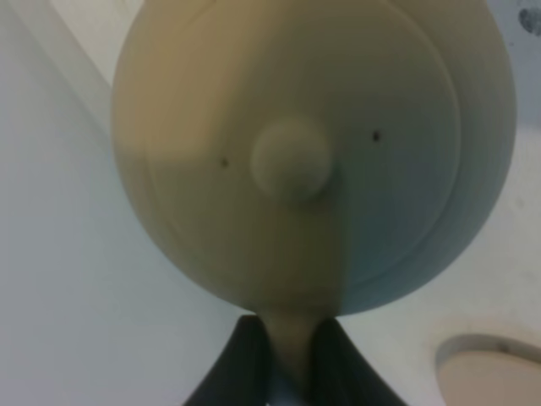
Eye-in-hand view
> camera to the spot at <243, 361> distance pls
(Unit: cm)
10 cm
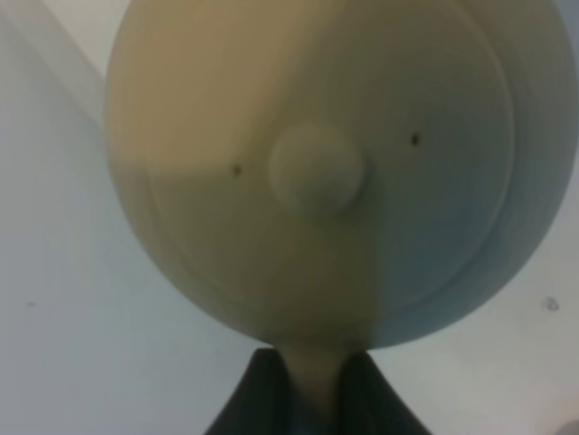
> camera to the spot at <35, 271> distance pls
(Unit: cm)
36 cm
